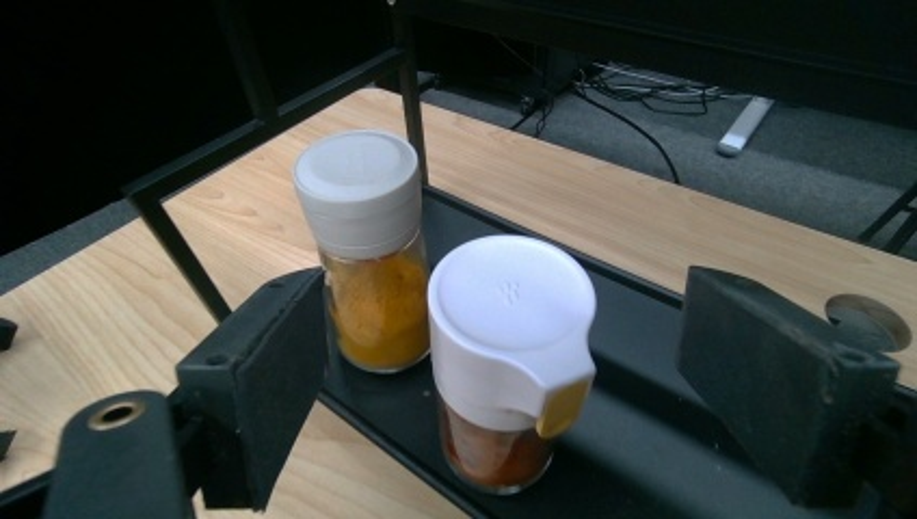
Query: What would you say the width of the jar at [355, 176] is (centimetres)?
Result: 5.0
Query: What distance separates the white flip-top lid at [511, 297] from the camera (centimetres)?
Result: 16.4
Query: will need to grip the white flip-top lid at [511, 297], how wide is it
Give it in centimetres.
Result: 5.0
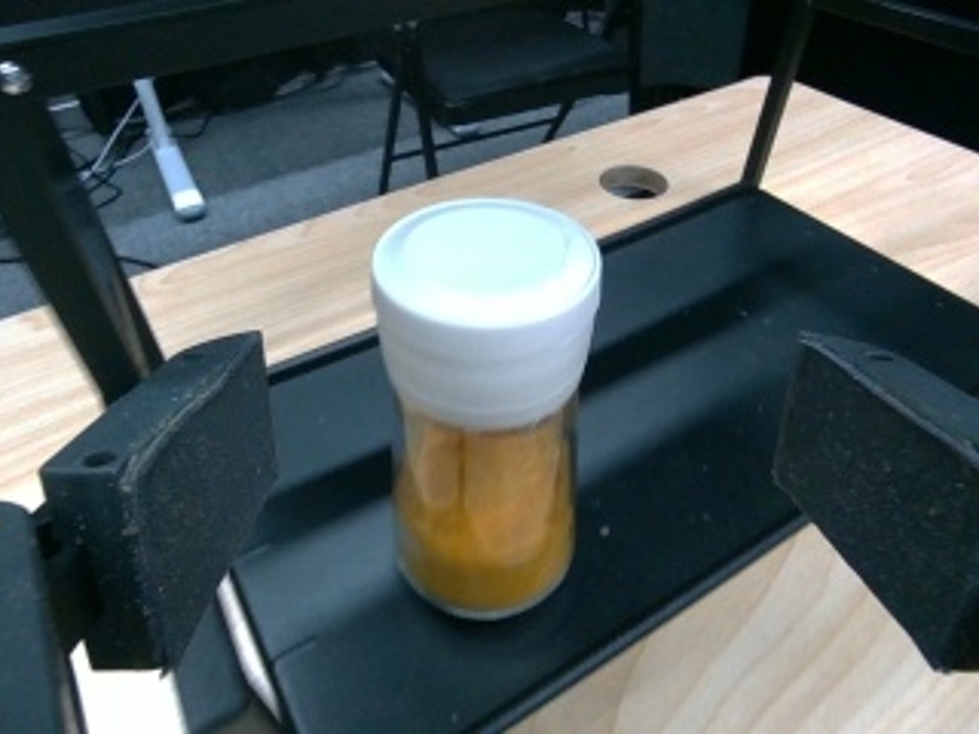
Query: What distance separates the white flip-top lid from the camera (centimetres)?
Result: 15.7
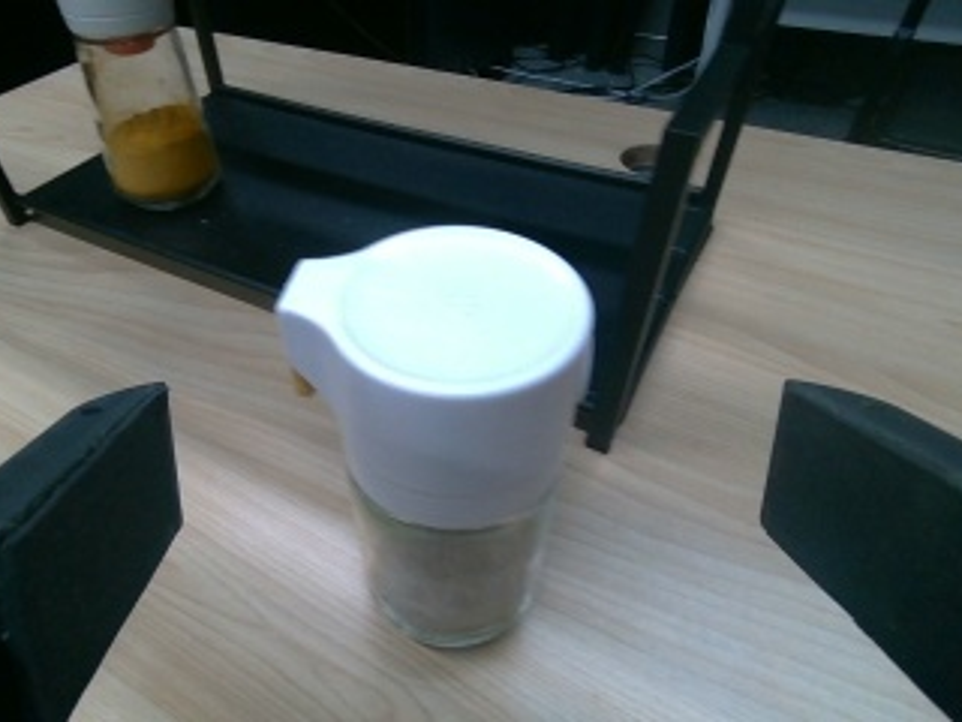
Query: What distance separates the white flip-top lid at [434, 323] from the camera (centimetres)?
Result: 14.1
